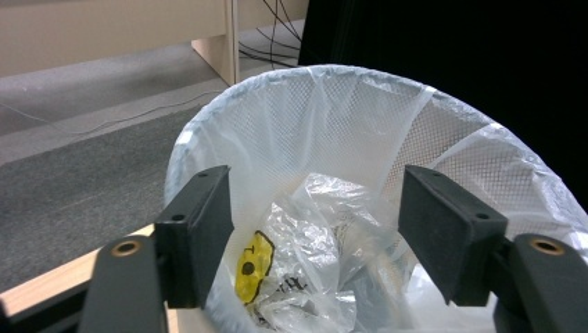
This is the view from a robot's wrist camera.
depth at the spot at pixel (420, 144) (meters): 0.264
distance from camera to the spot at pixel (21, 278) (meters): 0.986
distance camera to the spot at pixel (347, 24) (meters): 1.426
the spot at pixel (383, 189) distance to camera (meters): 0.311
